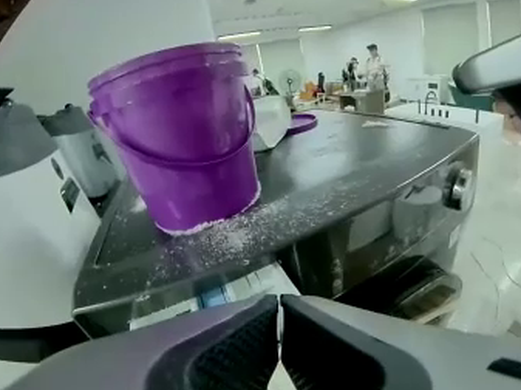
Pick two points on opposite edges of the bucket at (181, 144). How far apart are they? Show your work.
True span ≈ 12.9 cm
Edge pixels: (119, 153), (252, 124)
Span in pixels = √((252 - 119)² + (153 - 124)²) = 136 px
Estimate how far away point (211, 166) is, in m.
0.21
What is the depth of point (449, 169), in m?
0.27
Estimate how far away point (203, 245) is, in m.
0.20
